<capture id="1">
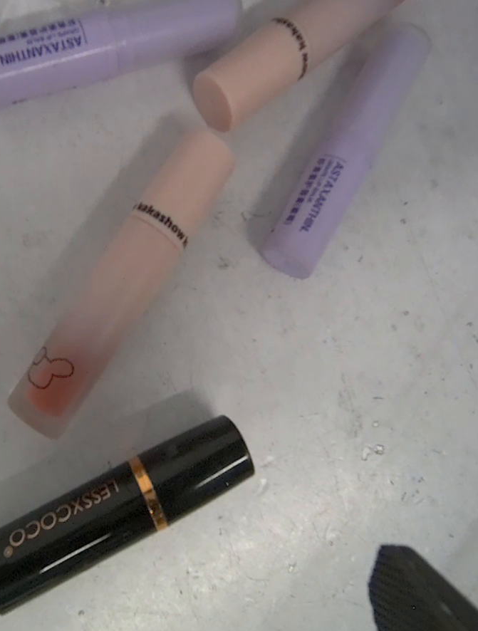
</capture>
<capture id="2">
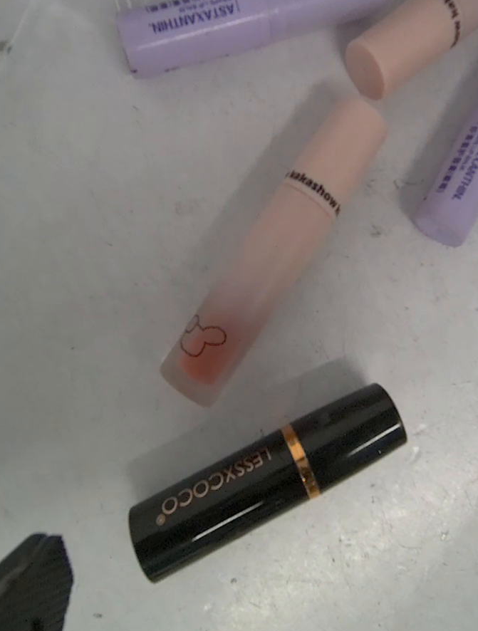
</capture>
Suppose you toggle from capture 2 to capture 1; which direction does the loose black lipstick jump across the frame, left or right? left
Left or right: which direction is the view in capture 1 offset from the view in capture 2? right
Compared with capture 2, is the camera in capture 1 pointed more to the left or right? right
